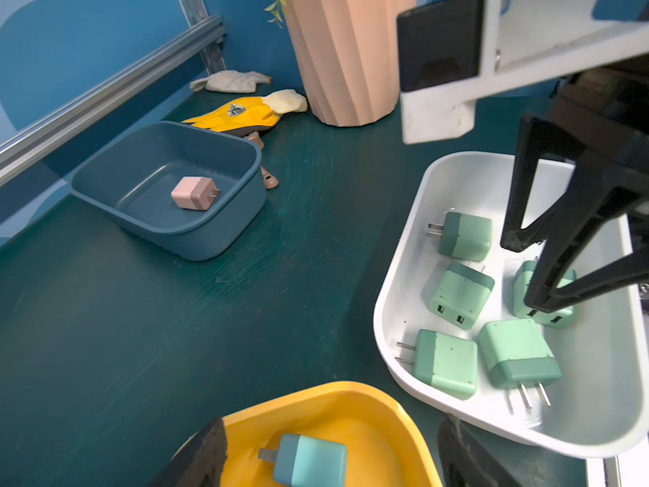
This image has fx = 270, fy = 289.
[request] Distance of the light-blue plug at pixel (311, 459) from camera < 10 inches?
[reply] yes
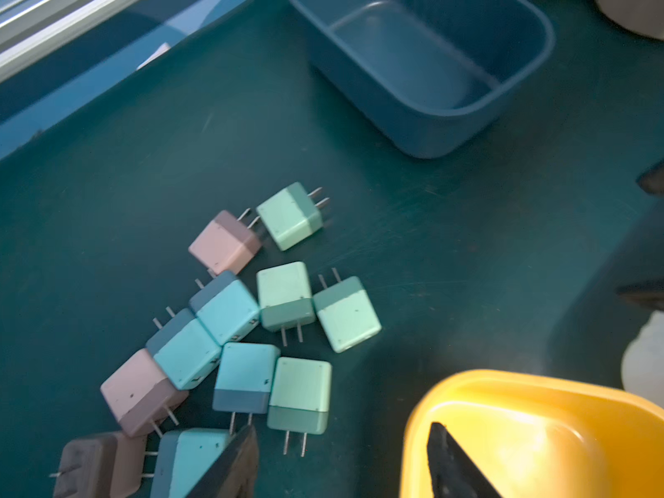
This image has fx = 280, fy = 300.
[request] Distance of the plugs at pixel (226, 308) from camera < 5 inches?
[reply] no
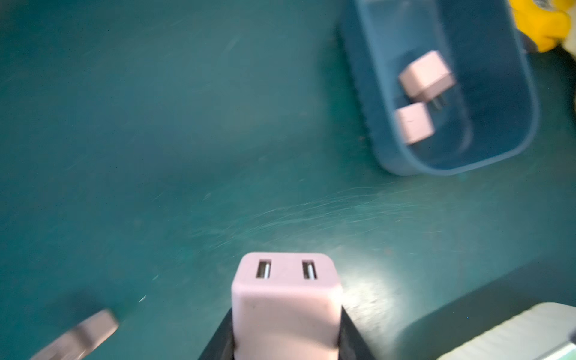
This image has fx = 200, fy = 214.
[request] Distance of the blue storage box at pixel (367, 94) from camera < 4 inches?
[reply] no
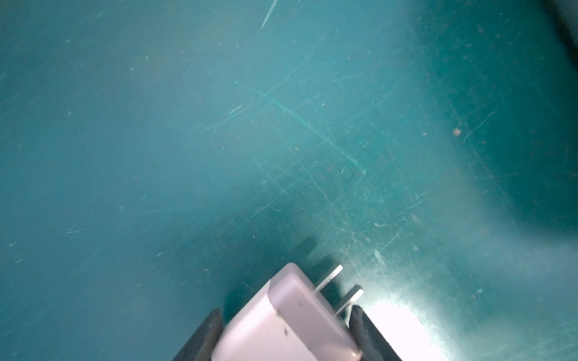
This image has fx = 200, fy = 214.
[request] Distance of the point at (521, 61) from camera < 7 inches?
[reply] yes
